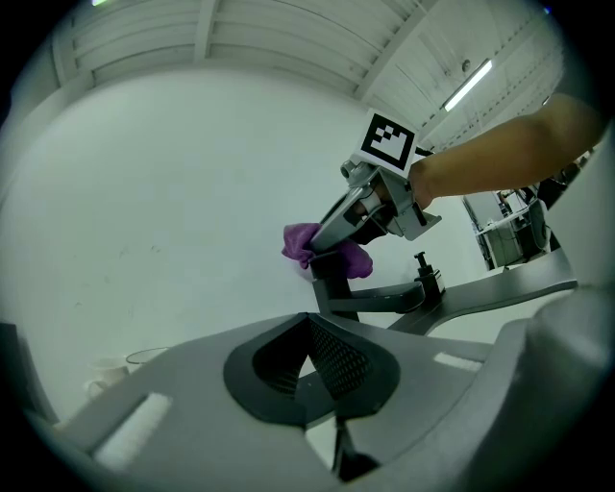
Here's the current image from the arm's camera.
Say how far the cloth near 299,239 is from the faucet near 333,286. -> 81 mm
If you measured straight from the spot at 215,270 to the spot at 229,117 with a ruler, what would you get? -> 486 mm
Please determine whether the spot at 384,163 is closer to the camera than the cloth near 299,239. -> yes
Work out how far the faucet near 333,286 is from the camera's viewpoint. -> 195 mm
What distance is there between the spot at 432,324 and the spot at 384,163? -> 294 mm
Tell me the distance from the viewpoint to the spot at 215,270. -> 205 mm
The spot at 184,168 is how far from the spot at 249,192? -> 161 mm
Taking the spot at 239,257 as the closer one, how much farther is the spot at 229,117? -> 117 mm
